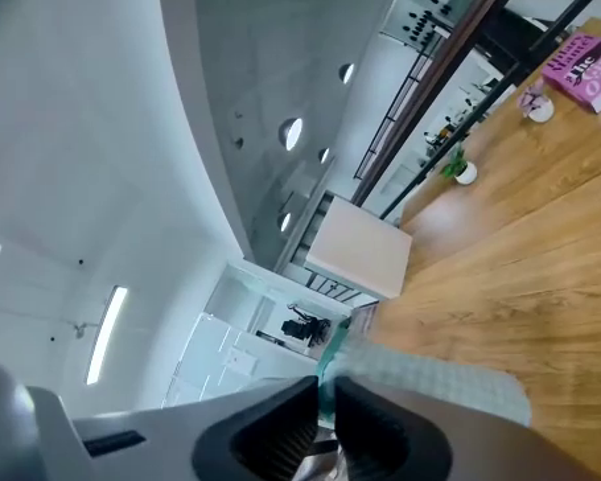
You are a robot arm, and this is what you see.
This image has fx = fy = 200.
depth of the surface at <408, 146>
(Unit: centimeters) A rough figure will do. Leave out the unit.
512

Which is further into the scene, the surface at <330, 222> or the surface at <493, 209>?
surface at <330, 222>

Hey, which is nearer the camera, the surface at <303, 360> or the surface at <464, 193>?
surface at <464, 193>

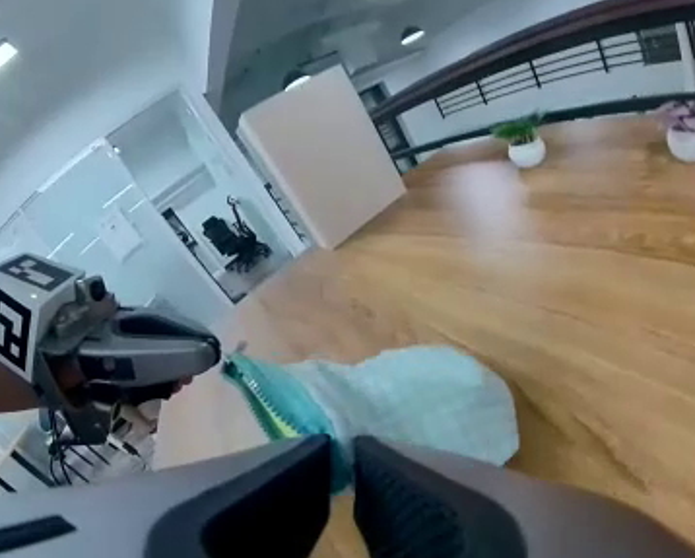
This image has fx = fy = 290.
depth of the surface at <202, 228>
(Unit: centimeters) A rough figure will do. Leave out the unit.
474

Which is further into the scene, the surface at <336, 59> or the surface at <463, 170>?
surface at <336, 59>

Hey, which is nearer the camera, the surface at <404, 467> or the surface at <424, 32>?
surface at <404, 467>

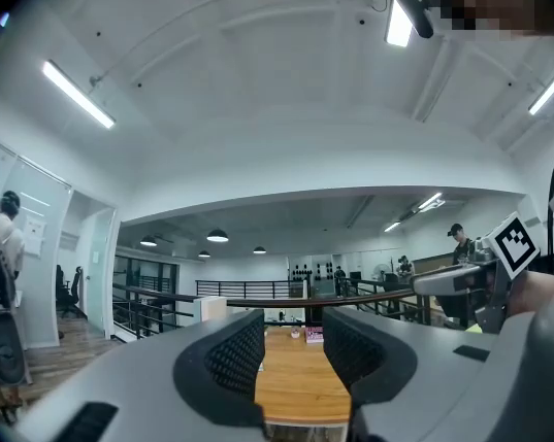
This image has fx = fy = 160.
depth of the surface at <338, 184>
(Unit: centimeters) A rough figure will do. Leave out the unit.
159

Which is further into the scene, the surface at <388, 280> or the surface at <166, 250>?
surface at <166, 250>

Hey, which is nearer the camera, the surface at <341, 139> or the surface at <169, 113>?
surface at <341, 139>

